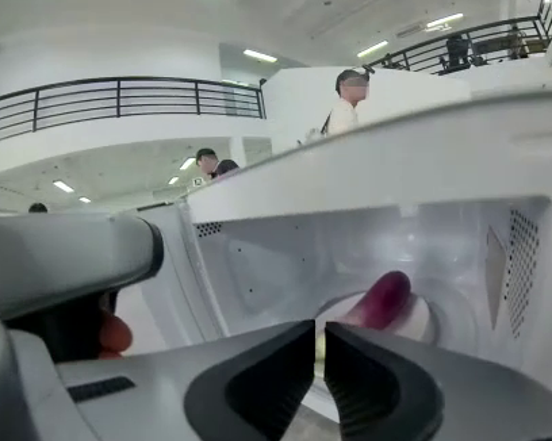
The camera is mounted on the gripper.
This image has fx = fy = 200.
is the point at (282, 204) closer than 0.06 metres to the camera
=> no
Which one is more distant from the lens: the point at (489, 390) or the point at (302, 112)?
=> the point at (302, 112)
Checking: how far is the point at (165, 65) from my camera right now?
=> 3.4 metres
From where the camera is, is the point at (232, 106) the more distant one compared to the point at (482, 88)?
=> yes
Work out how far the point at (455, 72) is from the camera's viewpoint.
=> 2.3 metres
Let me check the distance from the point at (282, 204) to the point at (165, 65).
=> 4.9 metres
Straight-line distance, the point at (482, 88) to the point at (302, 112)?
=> 3.2 metres
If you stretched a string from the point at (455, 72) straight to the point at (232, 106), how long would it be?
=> 4.4 metres
